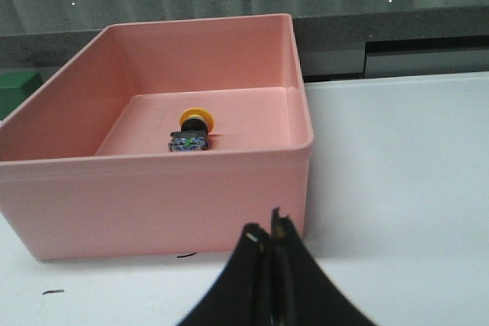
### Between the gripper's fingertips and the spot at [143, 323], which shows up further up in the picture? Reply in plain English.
In the picture, the gripper's fingertips appear further up.

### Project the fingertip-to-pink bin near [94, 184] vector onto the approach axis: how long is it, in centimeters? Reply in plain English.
15 centimeters along the approach axis.

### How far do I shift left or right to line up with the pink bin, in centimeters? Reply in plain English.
Roughly 12 centimeters left for the pink bin.

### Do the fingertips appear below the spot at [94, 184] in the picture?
Yes.

